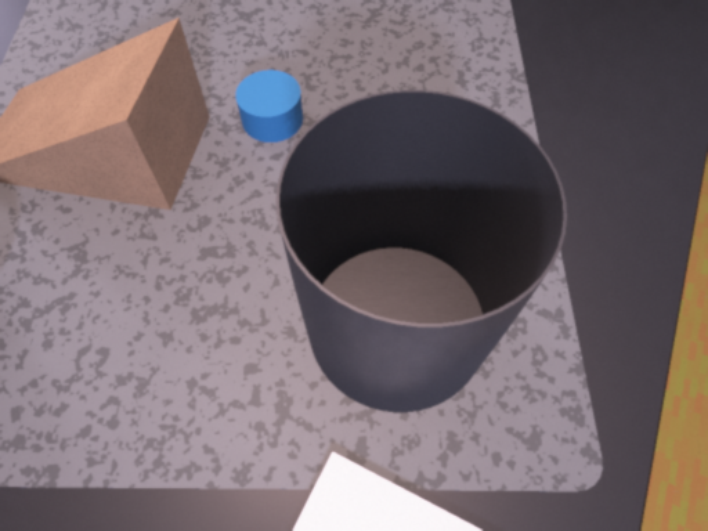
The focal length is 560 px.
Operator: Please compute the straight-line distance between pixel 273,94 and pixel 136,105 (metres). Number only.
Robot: 0.110
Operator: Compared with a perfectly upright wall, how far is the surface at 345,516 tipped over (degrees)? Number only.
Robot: 90
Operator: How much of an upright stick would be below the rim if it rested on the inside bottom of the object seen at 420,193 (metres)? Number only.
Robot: 0.130
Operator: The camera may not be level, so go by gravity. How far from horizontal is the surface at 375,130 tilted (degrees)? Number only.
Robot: 89
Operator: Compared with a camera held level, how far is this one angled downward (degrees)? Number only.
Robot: 61
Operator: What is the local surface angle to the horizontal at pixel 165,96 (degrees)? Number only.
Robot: 90
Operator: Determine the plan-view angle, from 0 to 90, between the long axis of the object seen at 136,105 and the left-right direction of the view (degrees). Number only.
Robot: 11
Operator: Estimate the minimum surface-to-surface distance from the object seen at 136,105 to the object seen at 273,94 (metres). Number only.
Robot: 0.024
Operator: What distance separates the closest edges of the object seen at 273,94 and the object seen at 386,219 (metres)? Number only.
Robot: 0.109
